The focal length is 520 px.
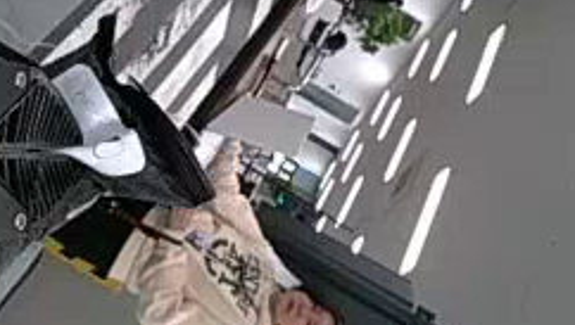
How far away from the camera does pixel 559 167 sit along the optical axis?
354.3 cm

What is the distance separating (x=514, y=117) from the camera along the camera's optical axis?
471.8 cm

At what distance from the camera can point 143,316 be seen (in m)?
1.530

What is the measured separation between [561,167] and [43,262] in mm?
3200

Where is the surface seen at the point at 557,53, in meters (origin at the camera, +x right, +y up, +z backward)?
(2.323, 0.953, -4.616)

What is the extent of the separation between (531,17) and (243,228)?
5.281m

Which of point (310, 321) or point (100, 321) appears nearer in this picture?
point (310, 321)

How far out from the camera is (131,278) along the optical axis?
1.582 m

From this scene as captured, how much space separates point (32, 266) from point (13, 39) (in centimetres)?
104.3

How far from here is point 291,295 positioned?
5.983 feet

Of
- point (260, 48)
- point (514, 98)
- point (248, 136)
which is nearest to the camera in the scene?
point (248, 136)

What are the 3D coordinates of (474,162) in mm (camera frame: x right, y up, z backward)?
(1746, 3, -5010)

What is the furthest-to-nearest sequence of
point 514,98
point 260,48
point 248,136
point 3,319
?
point 514,98
point 3,319
point 260,48
point 248,136

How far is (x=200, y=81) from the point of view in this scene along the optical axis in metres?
5.188

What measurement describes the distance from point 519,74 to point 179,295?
15.314ft

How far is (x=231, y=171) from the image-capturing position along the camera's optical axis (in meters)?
1.739

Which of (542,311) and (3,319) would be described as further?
(542,311)

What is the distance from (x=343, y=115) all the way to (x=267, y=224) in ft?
27.664

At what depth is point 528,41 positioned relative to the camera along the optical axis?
5.462 m

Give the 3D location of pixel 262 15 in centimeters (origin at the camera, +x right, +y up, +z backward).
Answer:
(-31.9, 181.6, -628.0)

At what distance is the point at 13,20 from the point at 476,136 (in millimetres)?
4538

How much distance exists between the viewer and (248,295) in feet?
5.515

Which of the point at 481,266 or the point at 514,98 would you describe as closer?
the point at 481,266
